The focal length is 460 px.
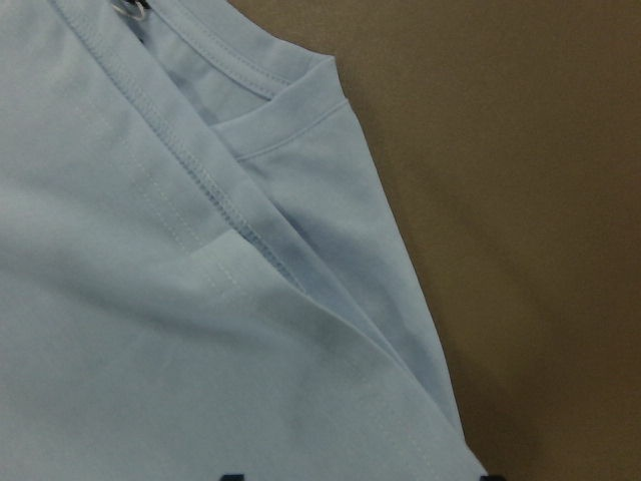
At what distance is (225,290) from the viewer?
0.181m

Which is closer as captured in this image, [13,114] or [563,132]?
[563,132]

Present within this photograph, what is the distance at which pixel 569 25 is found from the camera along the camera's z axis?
0.183m

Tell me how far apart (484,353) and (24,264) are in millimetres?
186

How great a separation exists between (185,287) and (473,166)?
0.399 ft

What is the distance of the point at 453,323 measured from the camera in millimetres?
172

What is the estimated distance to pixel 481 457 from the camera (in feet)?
0.539

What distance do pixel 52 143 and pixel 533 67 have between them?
7.92 inches

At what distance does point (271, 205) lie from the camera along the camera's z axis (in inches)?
7.26

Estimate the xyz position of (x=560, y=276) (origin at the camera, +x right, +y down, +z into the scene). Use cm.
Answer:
(8.8, 1.4, 17.1)

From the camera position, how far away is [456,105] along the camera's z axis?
18.3cm

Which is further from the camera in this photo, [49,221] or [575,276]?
[49,221]

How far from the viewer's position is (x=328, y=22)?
0.635ft

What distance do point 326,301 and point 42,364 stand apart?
0.383ft

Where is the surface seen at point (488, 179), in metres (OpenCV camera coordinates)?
(0.064, -0.023, 0.178)

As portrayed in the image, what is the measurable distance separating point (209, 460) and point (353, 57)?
167 mm

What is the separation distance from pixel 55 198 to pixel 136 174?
3.6 cm

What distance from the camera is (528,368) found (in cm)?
16.7

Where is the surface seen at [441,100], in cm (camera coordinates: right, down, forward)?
(4.7, -5.5, 18.4)

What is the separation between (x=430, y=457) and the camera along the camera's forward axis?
165 mm
